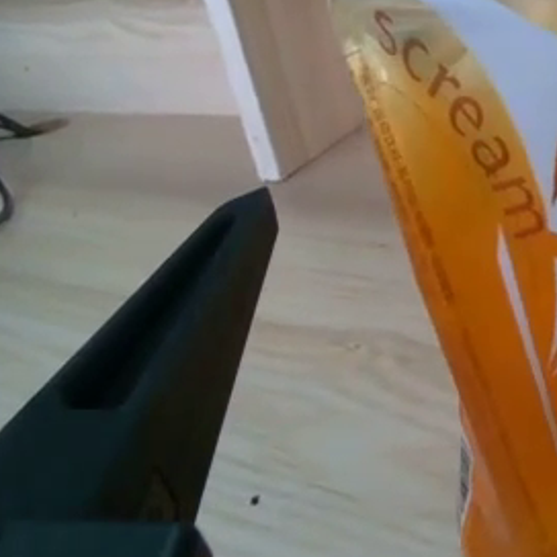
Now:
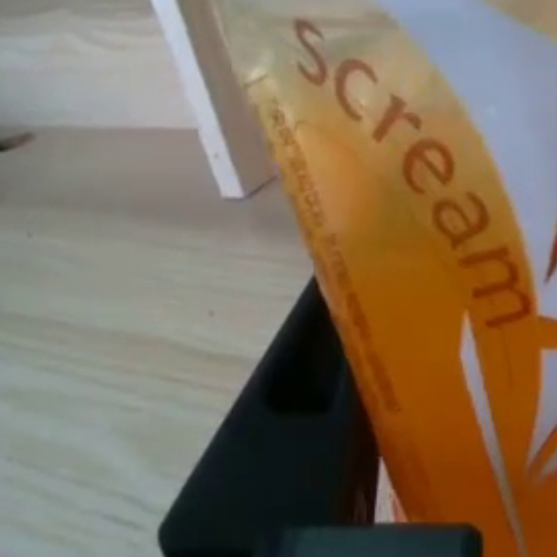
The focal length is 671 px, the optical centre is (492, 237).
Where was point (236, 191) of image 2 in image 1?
[274, 174]
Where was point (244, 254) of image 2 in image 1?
[288, 232]
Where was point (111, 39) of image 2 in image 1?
[149, 27]
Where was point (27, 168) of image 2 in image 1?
[66, 151]
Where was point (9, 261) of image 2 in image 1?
[58, 236]
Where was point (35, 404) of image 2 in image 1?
hidden
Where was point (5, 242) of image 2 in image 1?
[52, 219]
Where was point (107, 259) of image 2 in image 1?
[154, 235]
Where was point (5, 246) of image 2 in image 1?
[52, 223]
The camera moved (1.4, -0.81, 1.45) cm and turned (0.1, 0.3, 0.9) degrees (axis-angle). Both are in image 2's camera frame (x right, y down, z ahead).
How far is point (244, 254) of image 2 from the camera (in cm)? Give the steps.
In image 1: (288, 232)
Lens distortion: small
With the camera's turn undone = (288, 232) rotated by (-0.1, -0.3, -0.9) degrees = (284, 236)
Parallax in x = 284 − 244 = 40 px
Pixels from centre = 284 − 492 = -208 px
Depth = (focal length × move right − pixels from centre × move ahead) / parallax = (671 × 1.4 − (-208) × 1.45) / 40 = (939.4 − (-301.6)) / 40 = 1241 / 40 = 31.0 cm
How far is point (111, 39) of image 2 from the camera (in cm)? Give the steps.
In image 1: (149, 27)
Lens distortion: small
With the camera's turn undone = (149, 27) rotated by (-0.1, -0.3, -0.9) degrees = (141, 33)
Parallax in x = 141 − 111 = 30 px
Pixels from centre = 141 − 492 = -351 px
Depth = (focal length × move right − pixels from centre × move ahead) / parallax = (671 × 1.4 − (-351) × 1.45) / 30 = (939.4 − (-508.95)) / 30 = 1448.35 / 30 = 48.3 cm
